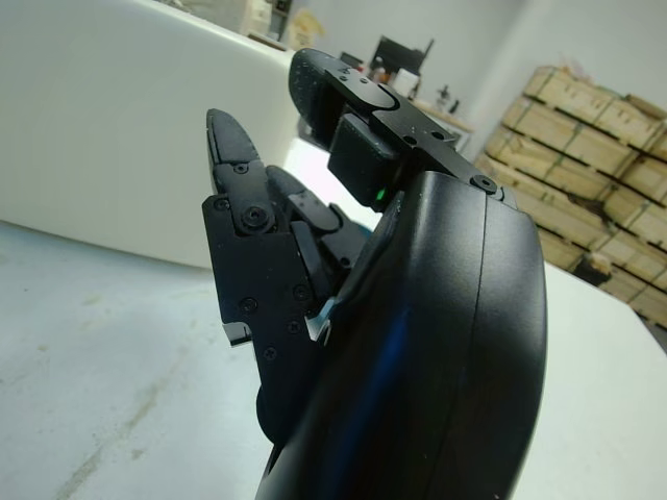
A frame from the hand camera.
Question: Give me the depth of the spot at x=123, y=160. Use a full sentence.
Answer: From the lens, the spot at x=123, y=160 is about 183 millimetres away.

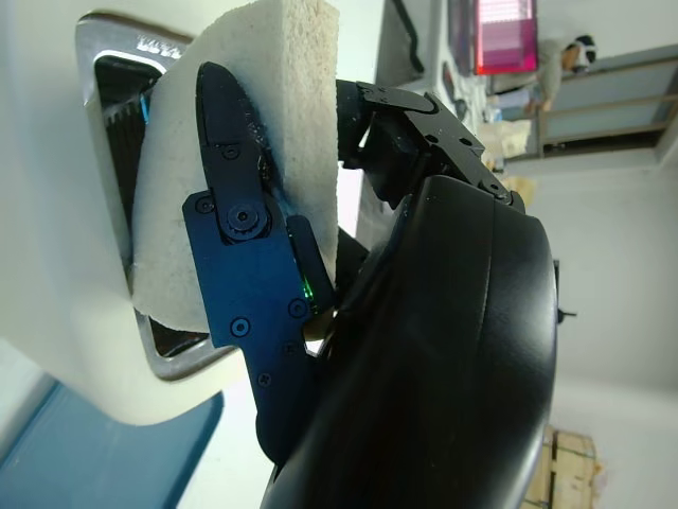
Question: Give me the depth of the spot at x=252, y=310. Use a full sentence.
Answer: From the lens, the spot at x=252, y=310 is about 73 millimetres away.

